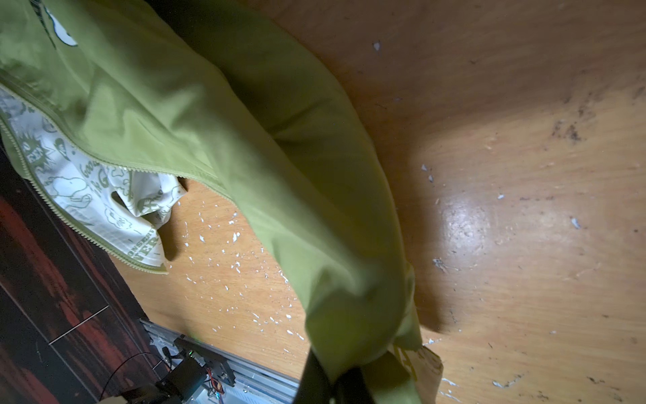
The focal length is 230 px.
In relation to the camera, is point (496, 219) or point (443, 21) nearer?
point (443, 21)

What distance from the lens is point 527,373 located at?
0.165 metres

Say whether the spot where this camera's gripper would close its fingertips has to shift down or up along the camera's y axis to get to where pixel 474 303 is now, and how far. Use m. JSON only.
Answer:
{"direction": "down", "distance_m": 0.019}

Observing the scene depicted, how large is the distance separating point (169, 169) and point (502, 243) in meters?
0.250

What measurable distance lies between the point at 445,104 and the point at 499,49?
3.0 centimetres

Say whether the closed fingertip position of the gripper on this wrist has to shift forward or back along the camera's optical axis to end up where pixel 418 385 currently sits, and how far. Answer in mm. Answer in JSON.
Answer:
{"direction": "back", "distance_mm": 34}

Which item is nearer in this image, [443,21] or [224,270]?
[443,21]

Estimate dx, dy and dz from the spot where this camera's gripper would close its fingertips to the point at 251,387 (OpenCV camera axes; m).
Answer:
(-0.149, 0.285, 0.336)

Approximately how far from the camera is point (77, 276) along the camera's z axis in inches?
22.52

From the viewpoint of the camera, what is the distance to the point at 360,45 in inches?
5.26

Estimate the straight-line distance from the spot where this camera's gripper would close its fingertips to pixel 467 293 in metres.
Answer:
0.121

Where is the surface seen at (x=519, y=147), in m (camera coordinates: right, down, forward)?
(0.100, -0.026, 0.118)

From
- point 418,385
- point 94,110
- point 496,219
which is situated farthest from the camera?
point 94,110

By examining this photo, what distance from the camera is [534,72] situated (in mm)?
105

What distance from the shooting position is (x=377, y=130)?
0.485ft

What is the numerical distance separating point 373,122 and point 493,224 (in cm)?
9.4

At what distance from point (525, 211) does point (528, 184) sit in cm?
1.5

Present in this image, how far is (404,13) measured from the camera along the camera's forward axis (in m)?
0.119

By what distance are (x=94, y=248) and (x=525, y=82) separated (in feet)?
2.931

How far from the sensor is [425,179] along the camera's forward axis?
0.478 ft

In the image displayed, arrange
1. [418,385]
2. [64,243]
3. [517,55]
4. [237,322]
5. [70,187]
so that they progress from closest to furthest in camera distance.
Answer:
1. [418,385]
2. [517,55]
3. [70,187]
4. [237,322]
5. [64,243]

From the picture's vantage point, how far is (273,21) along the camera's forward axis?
15.1 cm

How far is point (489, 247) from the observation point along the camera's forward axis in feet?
0.472

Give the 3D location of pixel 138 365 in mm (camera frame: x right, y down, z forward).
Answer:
(-555, 447, 651)

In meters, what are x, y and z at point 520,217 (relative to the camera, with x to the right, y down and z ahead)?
(0.110, 0.010, 0.130)

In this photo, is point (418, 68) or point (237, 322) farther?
point (237, 322)

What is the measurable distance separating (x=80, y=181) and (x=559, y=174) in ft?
1.349
